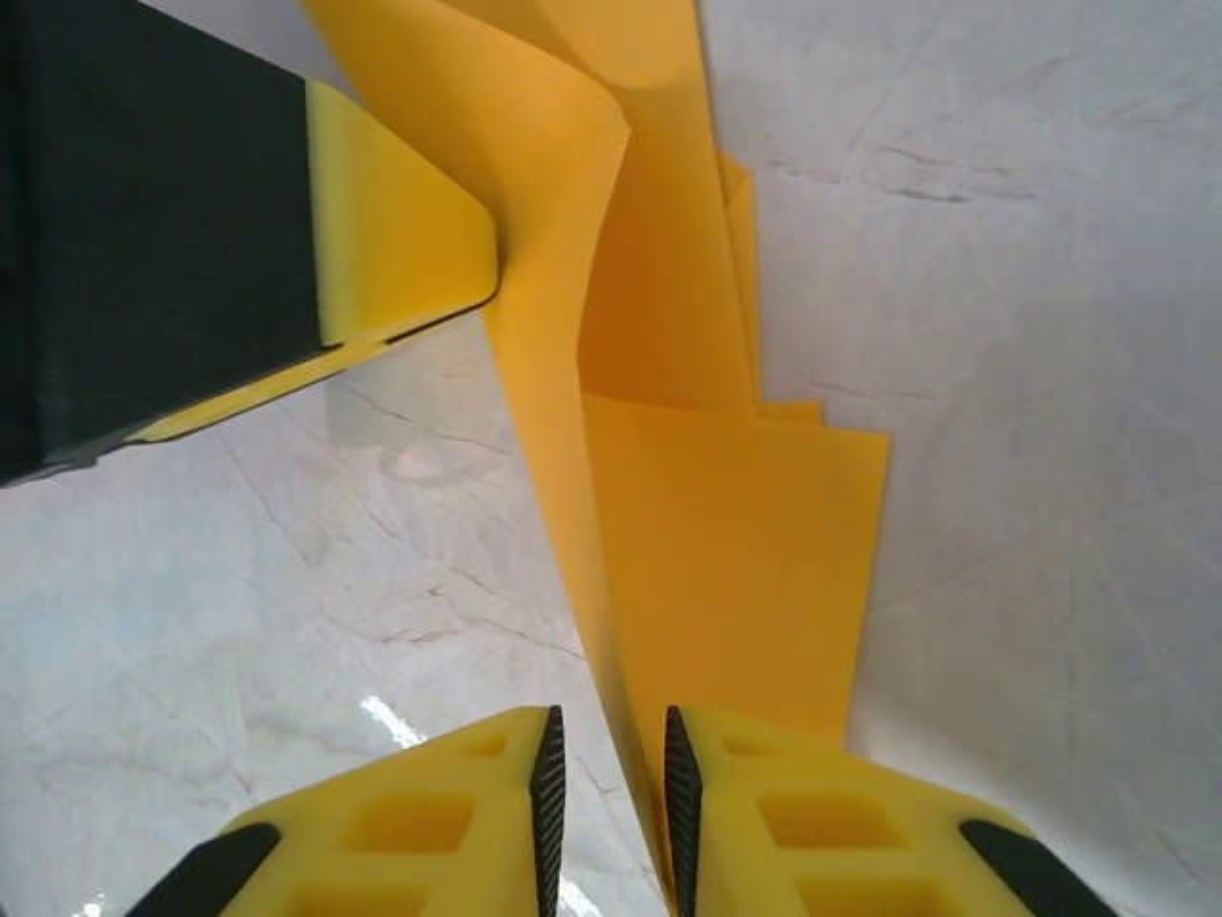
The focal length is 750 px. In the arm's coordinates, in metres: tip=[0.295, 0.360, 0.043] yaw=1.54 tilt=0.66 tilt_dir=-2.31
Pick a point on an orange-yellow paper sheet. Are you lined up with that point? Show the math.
Orange-yellow paper sheet: at (711, 516)
Going straight down, the gripper lands at: (702, 680)
Offset right in the picture ≈ 0.002 m
Offset up in the picture ≈ 0.026 m
Picture right, in the arm's axes = (cos(yaw), sin(yaw)) = (cos(1.54), sin(1.54)) = (0.031, 1.000)
Picture up, in the arm's axes = (-sin(yaw), cos(yaw)) = (-1.000, 0.031)
Move = offset right * picture right + offset up * picture up = 0.002 * (0.031, 1.000) + 0.026 * (-1.000, 0.031) = (-0.026, 0.003) m
Target = tip + move = (0.295, 0.360) + (-0.026, 0.003) = (0.269, 0.363) m
Distance to move = sqrt((-0.026)^2 + 0.003^2) = 0.026 m
Lined up (within 0.02 m)? 0.026 >= 0.02, so no
